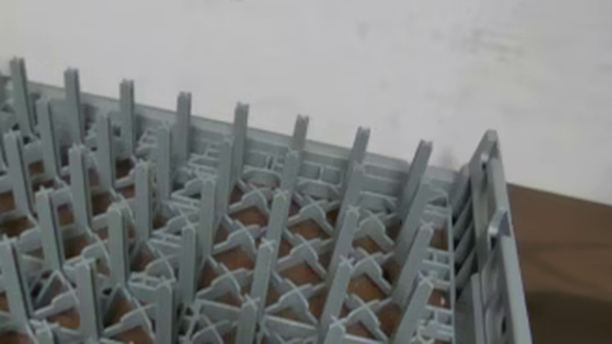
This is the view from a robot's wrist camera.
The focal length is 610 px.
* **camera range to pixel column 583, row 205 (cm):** 65.1
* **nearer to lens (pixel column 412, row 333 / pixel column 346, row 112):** pixel column 412, row 333
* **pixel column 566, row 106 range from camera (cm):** 60.3
